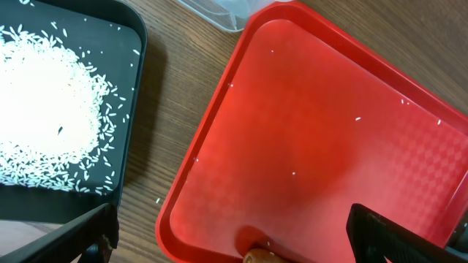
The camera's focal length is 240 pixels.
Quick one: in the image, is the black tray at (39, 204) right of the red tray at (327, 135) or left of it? left
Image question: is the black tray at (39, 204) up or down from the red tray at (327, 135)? down
